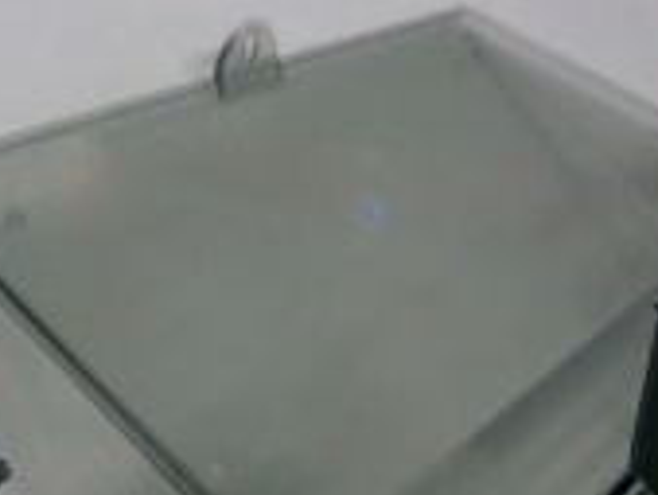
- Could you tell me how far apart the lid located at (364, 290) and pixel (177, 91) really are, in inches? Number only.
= 2.5
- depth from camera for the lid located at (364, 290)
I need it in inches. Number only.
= 7.5
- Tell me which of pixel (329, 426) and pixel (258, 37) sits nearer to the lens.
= pixel (329, 426)
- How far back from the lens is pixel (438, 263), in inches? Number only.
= 8.1
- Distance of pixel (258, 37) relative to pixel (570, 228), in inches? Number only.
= 3.9
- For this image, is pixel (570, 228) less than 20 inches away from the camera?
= Yes.
